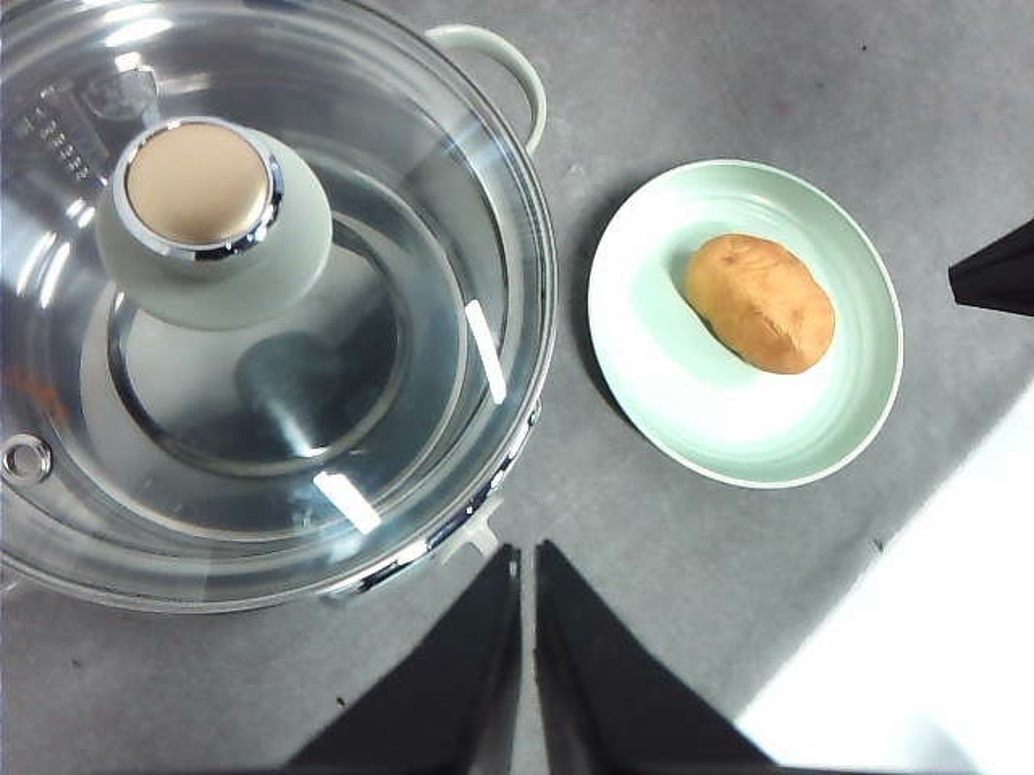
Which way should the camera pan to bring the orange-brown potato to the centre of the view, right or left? Right.
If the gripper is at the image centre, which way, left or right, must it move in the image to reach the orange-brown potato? Right.
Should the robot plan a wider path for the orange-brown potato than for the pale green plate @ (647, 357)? No.
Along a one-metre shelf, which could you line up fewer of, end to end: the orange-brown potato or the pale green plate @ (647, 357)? The pale green plate.
